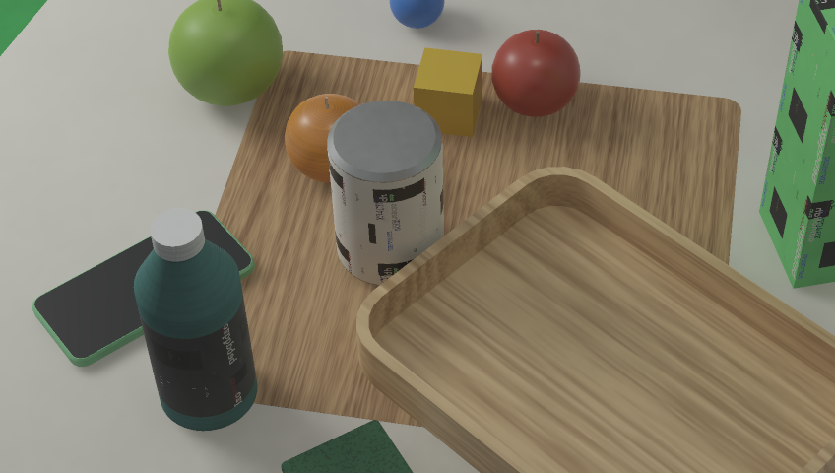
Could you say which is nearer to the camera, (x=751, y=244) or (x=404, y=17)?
(x=751, y=244)

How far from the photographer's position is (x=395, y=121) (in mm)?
1080

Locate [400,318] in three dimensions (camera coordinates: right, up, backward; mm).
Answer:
(-11, -55, -1108)

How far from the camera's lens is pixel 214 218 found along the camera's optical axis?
1166mm

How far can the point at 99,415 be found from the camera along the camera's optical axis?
1066 mm

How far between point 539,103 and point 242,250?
9.43 inches

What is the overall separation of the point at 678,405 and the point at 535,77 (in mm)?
271

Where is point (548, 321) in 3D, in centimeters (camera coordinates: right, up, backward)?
(8.7, -5.6, -110.4)

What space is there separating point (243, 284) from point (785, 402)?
367 mm

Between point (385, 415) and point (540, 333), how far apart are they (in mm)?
118

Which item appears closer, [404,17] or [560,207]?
[560,207]

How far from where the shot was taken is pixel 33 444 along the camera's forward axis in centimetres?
105.3

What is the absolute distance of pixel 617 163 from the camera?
3.946 ft

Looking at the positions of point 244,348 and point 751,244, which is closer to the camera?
point 244,348

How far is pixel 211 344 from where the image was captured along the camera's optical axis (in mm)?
995

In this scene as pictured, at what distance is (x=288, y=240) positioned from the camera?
1161 millimetres

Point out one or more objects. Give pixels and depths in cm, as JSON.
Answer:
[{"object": "cube", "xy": [450, 89], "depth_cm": 119.6}, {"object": "can", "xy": [385, 187], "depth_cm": 105.4}]

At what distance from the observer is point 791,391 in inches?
41.76
